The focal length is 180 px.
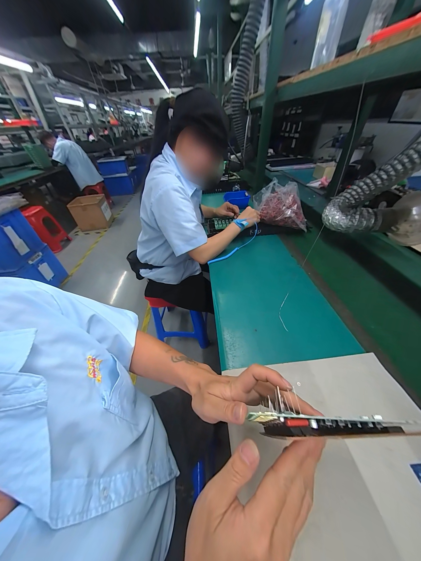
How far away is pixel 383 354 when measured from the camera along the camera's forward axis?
1.203 ft

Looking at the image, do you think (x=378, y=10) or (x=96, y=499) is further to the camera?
(x=378, y=10)

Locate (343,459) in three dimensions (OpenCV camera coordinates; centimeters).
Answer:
(19.8, 26.7, 26.5)

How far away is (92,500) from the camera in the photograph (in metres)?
0.198

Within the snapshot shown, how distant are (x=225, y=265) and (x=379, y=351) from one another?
1.451 feet

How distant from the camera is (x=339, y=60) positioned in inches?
16.63

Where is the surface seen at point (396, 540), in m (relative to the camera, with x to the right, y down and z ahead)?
(0.224, 0.313, 0.214)

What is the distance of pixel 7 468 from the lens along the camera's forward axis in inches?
5.28

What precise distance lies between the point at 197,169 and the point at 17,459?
760 millimetres

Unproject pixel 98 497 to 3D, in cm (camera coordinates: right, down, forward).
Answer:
(-12.9, 25.1, 20.5)

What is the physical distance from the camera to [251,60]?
1141 mm

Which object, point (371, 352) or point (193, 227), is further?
point (193, 227)

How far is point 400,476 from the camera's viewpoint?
0.245 meters

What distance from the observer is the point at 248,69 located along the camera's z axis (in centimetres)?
123.3

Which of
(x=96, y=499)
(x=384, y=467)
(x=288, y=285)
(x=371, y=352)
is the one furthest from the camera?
(x=288, y=285)

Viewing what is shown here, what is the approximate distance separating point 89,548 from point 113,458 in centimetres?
6.7

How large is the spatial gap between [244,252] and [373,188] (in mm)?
472

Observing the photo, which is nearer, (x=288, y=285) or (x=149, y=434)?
(x=149, y=434)

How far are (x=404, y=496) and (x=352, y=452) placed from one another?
0.060 metres

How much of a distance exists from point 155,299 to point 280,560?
2.907ft

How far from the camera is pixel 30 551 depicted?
0.139m

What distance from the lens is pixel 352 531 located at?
0.220 meters

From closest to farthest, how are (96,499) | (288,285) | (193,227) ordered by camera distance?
1. (96,499)
2. (288,285)
3. (193,227)
